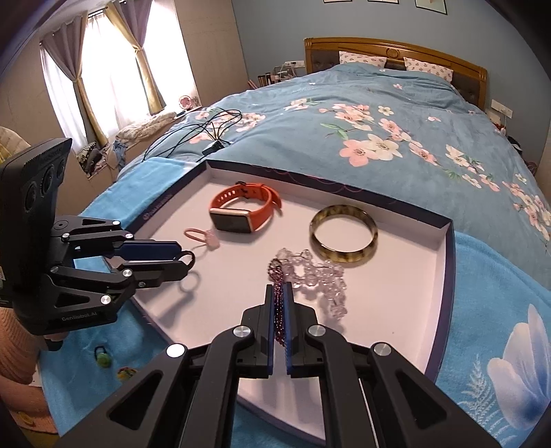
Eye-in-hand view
Input: How wide does the orange watch seen at (228,220) measure?
Output: About 7.0 centimeters.
Input: distance camera the orange watch seen at (228,220)
Output: About 19.3 centimeters.
Input: Which lies at the greater depth: the flowered quilt seen at (396,134) or the wooden headboard seen at (318,58)?
Output: The wooden headboard.
